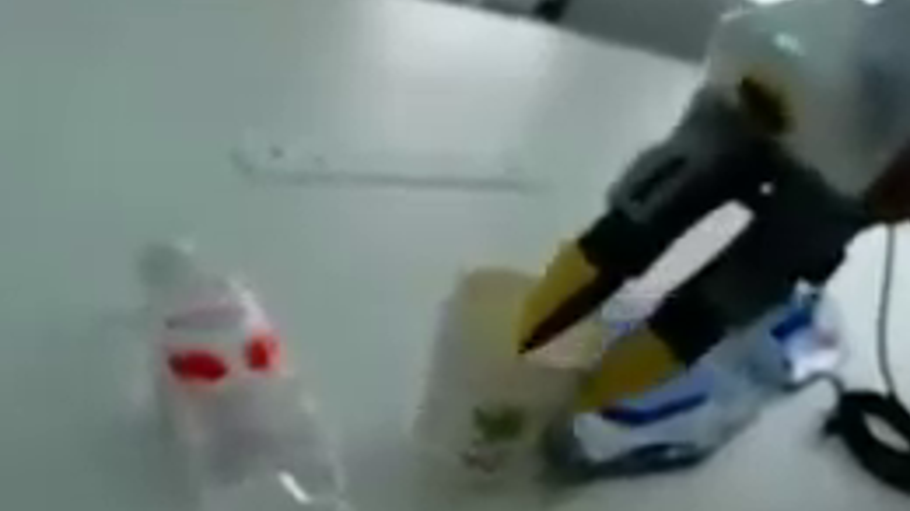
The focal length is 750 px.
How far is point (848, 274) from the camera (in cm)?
80.6
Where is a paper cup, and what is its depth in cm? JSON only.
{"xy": [488, 397], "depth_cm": 30.2}
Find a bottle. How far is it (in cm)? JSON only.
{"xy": [246, 428], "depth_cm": 25.1}
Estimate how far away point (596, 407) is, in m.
0.283
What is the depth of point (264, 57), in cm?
68.4
